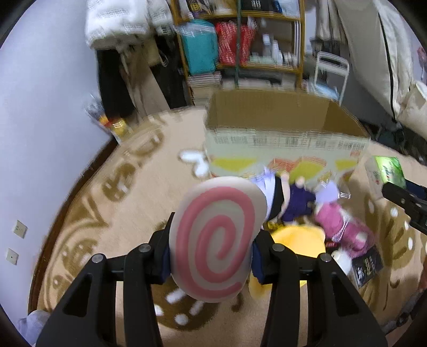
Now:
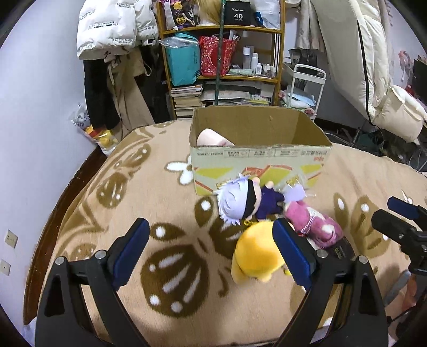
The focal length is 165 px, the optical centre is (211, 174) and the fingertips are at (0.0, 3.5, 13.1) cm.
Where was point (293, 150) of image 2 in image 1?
[330, 141]
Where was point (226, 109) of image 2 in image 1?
[248, 93]
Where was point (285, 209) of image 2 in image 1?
[316, 212]
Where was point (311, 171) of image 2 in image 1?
[346, 167]
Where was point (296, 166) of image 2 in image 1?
[330, 161]
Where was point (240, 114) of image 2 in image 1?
[263, 99]
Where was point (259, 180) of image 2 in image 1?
[289, 176]
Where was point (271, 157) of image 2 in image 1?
[304, 149]
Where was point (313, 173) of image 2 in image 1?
[348, 169]
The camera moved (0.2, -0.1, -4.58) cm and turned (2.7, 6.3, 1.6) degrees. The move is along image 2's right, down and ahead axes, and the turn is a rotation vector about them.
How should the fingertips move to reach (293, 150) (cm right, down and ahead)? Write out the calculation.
In image 1: (330, 141)
Lens distortion: too large to triangulate
Depth ≈ 22.3 cm
Right of the camera ≈ 12.4 cm
Down from the camera ≈ -3.5 cm
From the fingertips = (right, down, depth) − fingertips = (12.4, -3.5, 22.3) − (0.0, 3.5, 13.1) = (12.4, -7.0, 9.2) cm
Is that point where the fingertips would close? no
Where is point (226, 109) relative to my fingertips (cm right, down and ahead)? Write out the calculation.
In image 1: (248, 93)
Lens distortion: too large to triangulate
Depth ≈ 32.1 cm
Right of the camera ≈ 3.2 cm
Down from the camera ≈ -13.4 cm
From the fingertips = (right, down, depth) − fingertips = (3.2, -13.4, 32.1) − (0.0, 3.5, 13.1) = (3.2, -16.9, 19.0) cm
Is that point where the fingertips would close? no
